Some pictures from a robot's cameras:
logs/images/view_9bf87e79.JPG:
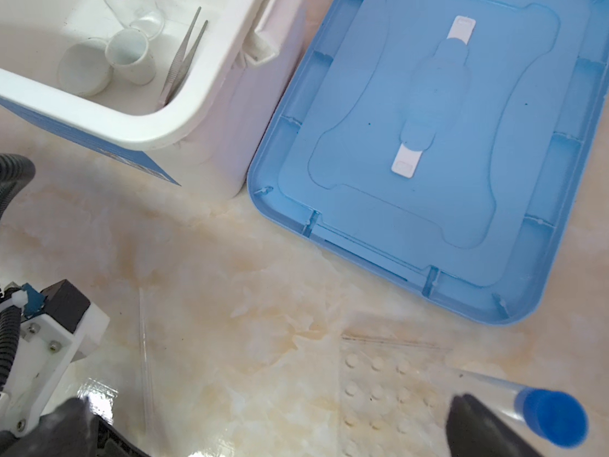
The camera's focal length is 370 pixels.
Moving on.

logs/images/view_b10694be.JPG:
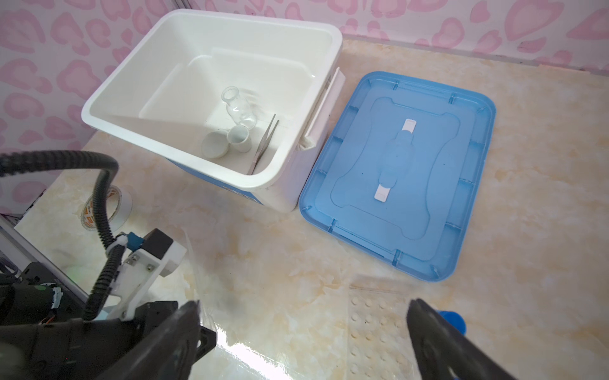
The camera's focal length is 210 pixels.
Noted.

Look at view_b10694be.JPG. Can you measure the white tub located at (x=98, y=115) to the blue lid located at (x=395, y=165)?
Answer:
0.468 meters
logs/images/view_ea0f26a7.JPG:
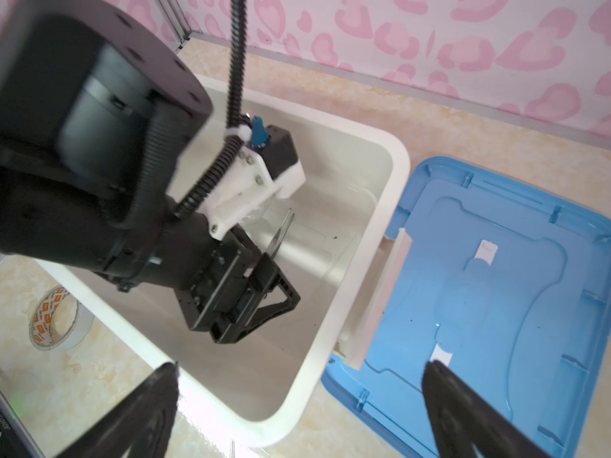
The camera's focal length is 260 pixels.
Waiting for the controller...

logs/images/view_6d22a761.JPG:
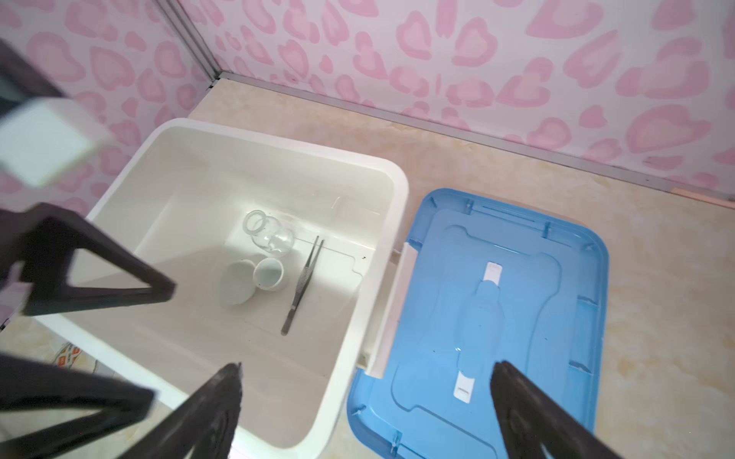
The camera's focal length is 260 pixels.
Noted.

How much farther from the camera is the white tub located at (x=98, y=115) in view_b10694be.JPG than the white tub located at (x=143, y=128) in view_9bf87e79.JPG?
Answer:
0.148 meters
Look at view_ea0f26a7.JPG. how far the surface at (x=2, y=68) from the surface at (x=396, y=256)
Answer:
0.200 meters
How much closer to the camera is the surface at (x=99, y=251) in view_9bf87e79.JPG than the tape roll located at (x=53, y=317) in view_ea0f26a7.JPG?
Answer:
0.073 meters
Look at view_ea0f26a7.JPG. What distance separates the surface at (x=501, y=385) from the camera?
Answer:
0.279 meters
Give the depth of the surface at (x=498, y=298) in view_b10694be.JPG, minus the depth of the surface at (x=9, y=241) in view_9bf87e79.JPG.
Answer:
-0.056 meters
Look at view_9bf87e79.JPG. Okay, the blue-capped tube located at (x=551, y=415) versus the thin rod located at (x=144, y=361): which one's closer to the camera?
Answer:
the blue-capped tube
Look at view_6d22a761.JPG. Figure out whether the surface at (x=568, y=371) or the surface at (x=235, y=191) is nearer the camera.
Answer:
the surface at (x=568, y=371)
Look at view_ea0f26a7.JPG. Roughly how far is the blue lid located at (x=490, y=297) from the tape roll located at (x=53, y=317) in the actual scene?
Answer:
0.638 meters
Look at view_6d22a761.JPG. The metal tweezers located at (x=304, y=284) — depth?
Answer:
0.383 meters
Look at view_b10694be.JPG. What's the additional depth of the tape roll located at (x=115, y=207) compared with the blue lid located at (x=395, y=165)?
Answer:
0.070 meters
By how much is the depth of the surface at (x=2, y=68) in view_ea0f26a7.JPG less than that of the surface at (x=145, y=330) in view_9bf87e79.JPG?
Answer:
0.233 meters
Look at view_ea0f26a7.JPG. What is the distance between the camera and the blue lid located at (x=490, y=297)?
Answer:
0.310 meters
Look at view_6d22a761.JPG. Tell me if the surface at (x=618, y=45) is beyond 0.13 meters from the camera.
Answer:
yes
